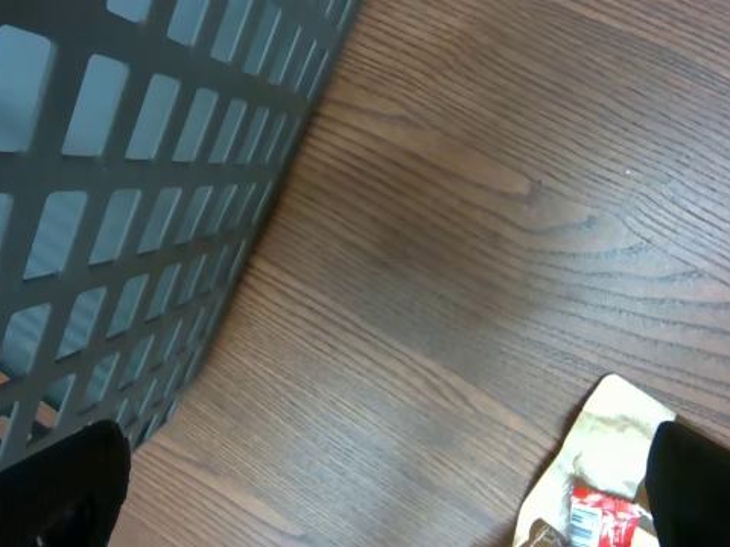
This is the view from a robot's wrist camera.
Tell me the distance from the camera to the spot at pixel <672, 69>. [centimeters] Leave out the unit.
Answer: 24.8
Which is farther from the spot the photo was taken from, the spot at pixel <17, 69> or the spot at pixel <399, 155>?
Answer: spot at pixel <17, 69>
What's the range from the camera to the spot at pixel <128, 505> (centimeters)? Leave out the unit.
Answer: 39.8
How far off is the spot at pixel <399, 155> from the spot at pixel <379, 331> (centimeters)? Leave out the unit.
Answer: 11.0
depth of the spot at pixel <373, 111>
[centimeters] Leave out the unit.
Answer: 29.5
